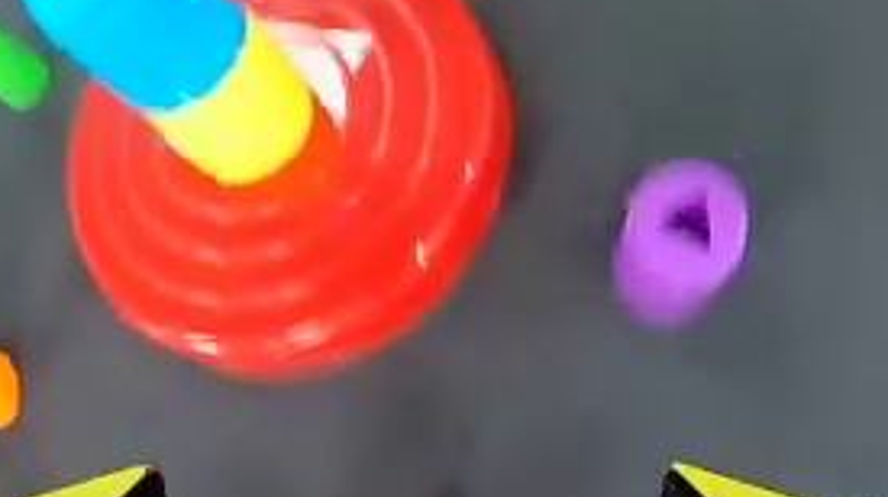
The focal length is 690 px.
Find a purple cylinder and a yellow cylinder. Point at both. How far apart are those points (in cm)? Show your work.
Purple cylinder: pixel (679, 253), depth ≈ 15.8 cm
Yellow cylinder: pixel (250, 124), depth ≈ 19.9 cm
Gap across the image ≈ 12.1 cm
Depth gap = 19.9 - 15.8 = 4.1 cm
Distance = √(gap across the image² + depth gap²) = √(12.1² + 4.1²) = 12.8 cm
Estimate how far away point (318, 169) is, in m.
0.213
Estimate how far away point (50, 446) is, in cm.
24.0
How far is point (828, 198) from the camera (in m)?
0.201
